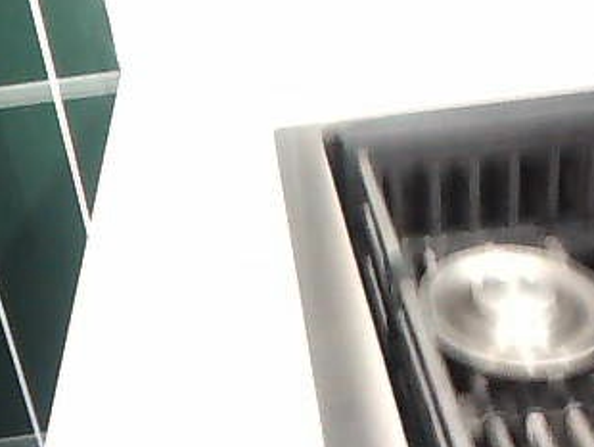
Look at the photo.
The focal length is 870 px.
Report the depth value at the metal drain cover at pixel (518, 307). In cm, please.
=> 39.8 cm from the camera.
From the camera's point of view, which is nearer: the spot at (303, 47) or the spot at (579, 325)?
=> The spot at (579, 325), by the look of it.
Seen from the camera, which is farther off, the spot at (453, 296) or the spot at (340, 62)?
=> The spot at (340, 62), by depth.
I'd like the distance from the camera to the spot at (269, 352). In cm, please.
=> 30.9 cm or so.
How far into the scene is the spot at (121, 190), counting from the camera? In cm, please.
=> Roughly 42.2 cm from the viewpoint.
